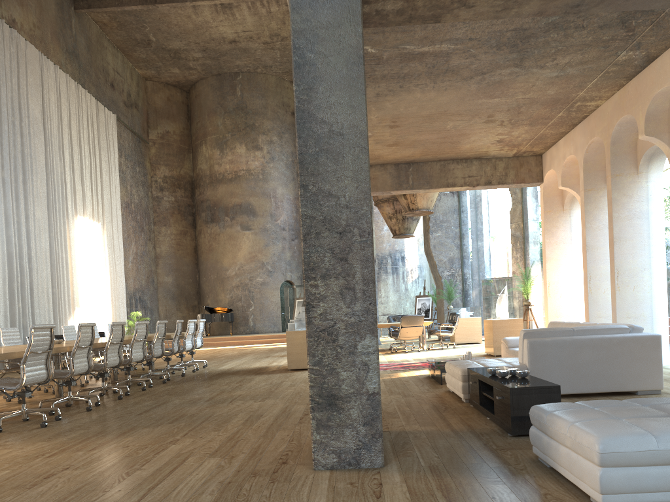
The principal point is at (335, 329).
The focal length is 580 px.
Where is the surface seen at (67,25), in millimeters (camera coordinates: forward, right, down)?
(17942, -8360, -9459)

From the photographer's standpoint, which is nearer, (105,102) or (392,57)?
(392,57)

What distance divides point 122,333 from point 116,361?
380 mm

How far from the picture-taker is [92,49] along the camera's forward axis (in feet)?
64.7

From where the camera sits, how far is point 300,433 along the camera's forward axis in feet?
15.7

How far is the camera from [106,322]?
19280mm

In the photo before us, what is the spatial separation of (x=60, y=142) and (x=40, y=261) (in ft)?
12.6

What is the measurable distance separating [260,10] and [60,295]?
1178cm

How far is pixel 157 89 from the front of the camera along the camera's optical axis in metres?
25.2

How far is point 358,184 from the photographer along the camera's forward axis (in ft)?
11.6

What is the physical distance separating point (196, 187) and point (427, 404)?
22491 millimetres

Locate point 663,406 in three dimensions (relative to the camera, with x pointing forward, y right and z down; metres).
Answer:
(3.15, 1.80, 0.43)

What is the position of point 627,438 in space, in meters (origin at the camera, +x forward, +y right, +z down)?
(2.59, 1.32, 0.49)

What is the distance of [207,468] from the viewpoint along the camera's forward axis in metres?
3.77

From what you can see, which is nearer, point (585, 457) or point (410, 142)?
point (585, 457)

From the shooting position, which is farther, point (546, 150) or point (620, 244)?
point (546, 150)

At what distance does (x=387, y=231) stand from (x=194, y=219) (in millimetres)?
8971

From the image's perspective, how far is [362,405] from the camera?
358cm

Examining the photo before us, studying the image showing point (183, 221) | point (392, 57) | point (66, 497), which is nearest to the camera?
point (66, 497)

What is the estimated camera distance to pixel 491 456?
3718 millimetres

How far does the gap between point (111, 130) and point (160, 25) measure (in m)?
4.09

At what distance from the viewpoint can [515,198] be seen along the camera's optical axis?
606 inches

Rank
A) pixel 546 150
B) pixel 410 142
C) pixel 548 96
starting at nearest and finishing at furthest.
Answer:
pixel 548 96, pixel 410 142, pixel 546 150
